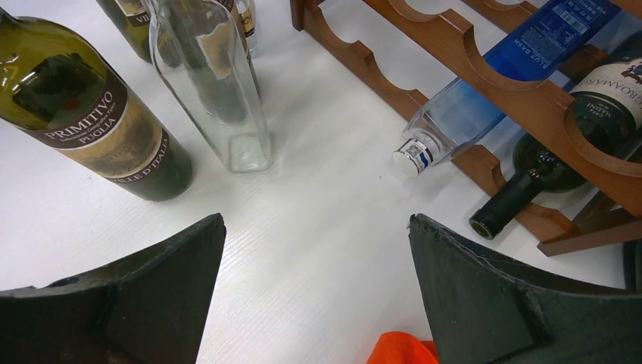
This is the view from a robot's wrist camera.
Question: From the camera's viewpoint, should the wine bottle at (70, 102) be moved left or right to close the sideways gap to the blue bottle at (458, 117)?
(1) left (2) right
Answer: 2

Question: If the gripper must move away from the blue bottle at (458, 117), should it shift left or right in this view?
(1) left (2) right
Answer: 1

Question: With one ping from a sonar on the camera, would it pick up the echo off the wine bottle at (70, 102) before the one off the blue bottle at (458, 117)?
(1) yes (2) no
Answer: 1

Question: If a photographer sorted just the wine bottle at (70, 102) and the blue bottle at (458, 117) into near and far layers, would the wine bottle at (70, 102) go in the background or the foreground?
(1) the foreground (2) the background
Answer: 1

